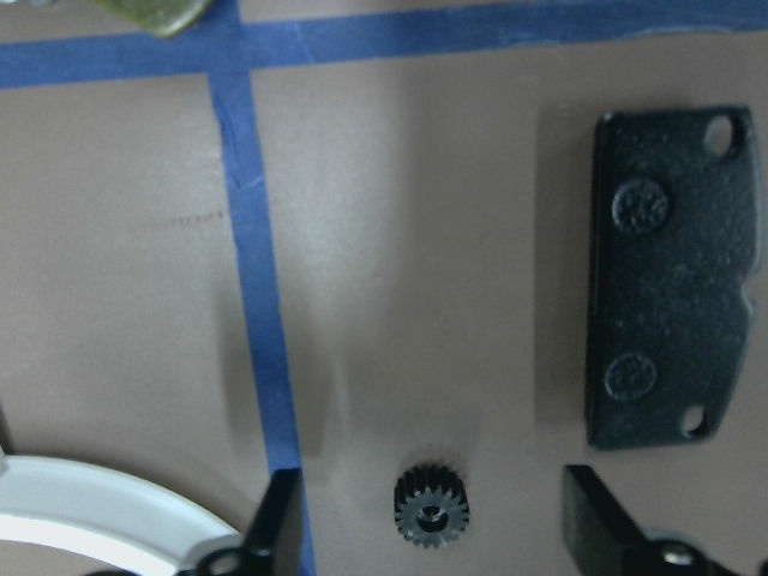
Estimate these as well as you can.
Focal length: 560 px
**Calculate the tool-frame translation, excluding approach, that aligns the gripper with the gear at column 432, row 515.**
0.001 m to the right and 0.008 m down to line up with the gear at column 432, row 515.

**Estimate depth: the gear at column 432, row 515.**
Somewhere near 0.162 m.

